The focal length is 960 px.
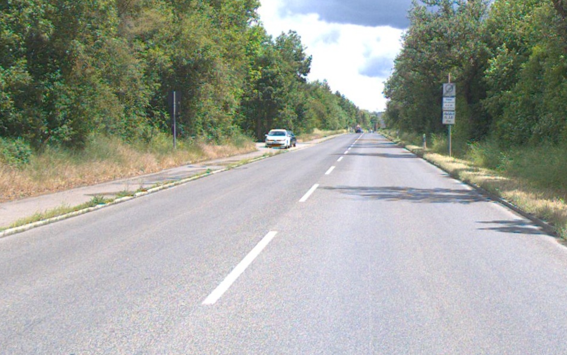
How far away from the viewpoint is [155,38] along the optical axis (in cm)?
4335

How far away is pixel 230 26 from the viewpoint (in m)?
60.8

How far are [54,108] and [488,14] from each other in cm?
2736

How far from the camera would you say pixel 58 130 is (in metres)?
30.8

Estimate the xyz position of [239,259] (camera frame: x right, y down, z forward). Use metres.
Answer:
(-0.50, 0.89, 11.23)

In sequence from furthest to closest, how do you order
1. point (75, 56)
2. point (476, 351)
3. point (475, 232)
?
1. point (75, 56)
2. point (475, 232)
3. point (476, 351)

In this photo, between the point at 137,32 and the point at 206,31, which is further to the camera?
the point at 206,31

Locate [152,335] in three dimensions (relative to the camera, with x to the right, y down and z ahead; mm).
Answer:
(-954, 1105, 7308)

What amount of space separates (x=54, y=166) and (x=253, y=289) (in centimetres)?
2026

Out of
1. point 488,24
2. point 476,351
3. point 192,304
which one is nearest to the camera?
point 476,351

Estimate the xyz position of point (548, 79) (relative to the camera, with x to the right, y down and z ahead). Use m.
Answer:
(10.97, -3.85, 38.56)

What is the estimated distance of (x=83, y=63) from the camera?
30580mm

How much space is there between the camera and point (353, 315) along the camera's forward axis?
7989 millimetres

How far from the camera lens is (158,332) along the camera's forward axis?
740 cm

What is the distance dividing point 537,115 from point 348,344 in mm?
35661

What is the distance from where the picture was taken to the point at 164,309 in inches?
325

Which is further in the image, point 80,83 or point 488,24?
point 488,24

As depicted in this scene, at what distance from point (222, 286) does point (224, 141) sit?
166 feet

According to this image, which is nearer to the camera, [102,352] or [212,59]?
[102,352]

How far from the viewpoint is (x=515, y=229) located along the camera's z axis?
47.6 feet

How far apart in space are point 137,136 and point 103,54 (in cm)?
747

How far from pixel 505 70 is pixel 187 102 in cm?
1721

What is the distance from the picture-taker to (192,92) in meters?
50.6
